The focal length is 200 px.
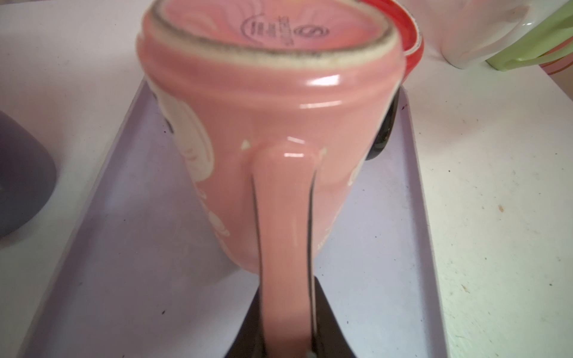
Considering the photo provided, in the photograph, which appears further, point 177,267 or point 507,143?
point 507,143

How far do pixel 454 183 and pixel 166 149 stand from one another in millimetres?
295

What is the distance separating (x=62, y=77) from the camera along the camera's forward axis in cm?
17.1

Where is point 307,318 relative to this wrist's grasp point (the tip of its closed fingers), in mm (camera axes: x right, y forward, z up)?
(6, -35, 12)

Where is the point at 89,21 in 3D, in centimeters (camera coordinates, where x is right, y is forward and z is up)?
(-19.5, 19.6, 14.1)

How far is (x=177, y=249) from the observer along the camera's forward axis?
0.478ft

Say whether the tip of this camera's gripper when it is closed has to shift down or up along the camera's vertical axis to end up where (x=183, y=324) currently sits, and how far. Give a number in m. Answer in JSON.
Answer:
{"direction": "down", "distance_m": 0.041}

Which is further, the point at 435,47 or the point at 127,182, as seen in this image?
the point at 435,47

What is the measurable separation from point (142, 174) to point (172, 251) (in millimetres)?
62

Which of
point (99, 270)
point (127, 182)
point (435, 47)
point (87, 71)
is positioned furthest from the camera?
point (435, 47)

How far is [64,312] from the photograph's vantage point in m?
0.121

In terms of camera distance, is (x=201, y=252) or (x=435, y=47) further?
(x=435, y=47)

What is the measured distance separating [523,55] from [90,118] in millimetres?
538

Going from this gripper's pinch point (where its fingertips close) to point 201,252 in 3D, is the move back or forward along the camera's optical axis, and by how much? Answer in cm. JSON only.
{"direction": "forward", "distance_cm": 5.5}

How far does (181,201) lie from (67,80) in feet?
0.468

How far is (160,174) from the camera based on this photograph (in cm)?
15.9

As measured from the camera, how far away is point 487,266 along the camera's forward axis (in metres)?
0.198

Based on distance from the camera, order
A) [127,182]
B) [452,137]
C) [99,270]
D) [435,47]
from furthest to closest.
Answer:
1. [435,47]
2. [452,137]
3. [127,182]
4. [99,270]

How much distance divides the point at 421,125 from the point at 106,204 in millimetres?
319

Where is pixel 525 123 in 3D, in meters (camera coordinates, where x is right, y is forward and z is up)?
(0.348, 0.293, 0.071)

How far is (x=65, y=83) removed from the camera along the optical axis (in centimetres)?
17.0

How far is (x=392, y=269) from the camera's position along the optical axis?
0.571ft

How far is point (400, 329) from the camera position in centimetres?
16.0

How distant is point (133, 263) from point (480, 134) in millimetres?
394

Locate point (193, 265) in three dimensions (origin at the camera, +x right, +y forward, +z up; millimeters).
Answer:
(-68, 145, -61)

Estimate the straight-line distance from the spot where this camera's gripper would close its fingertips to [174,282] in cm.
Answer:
9.2

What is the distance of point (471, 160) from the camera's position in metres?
0.242
